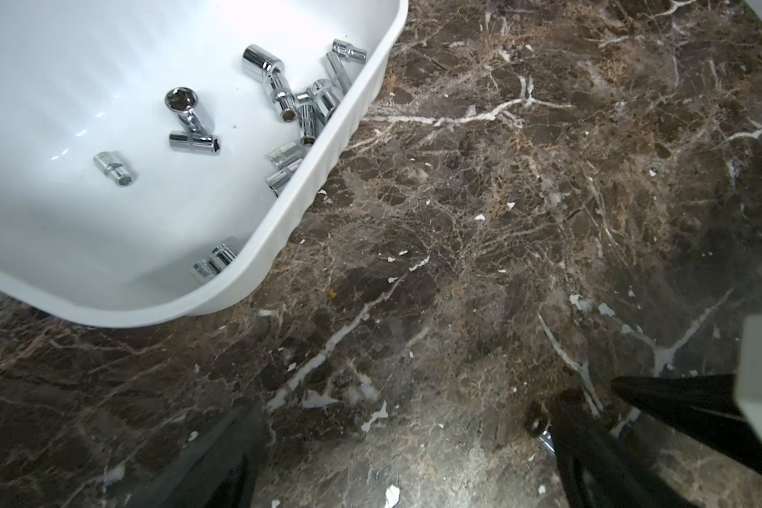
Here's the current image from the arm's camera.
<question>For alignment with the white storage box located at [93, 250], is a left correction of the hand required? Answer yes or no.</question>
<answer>yes</answer>
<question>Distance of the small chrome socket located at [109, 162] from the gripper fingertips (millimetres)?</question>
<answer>220 millimetres</answer>
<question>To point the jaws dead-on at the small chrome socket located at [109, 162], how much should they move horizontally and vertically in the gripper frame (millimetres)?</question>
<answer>left 179 millimetres, up 48 millimetres</answer>
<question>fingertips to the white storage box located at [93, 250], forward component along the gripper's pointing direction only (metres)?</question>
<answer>0.088 metres</answer>
